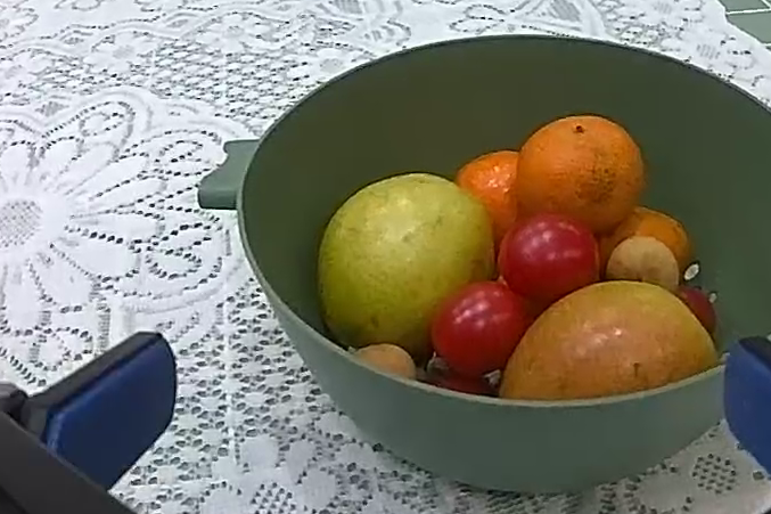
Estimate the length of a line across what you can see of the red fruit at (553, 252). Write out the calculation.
Physical size ≈ 3.3 cm
Edge pixels: (502, 277), (593, 234)
Size in pixels = sqrt((593 - 502)^2 + (277 - 234)^2) = 101 px
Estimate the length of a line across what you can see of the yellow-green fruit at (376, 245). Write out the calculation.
Physical size ≈ 5.0 cm
Edge pixels: (336, 213), (443, 300)
Size in pixels = sqrt((443 - 336)^2 + (300 - 213)^2) = 138 px
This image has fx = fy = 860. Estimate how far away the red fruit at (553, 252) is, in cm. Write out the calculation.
Depth = focal length * physical size / size in pixels = 860 * 3.3 / 101 = 28.1 cm
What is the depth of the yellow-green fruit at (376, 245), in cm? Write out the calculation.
Depth = focal length * physical size / size in pixels = 860 * 5.0 / 138 = 31.2 cm
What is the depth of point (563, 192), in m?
0.30
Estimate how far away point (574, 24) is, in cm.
55.6
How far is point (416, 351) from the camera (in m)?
0.29
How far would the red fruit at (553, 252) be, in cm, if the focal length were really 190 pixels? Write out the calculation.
Depth = focal length * physical size / size in pixels = 190 * 3.3 / 101 = 6.2 cm
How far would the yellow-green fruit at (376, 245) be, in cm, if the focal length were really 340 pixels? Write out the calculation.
Depth = focal length * physical size / size in pixels = 340 * 5.0 / 138 = 12.3 cm
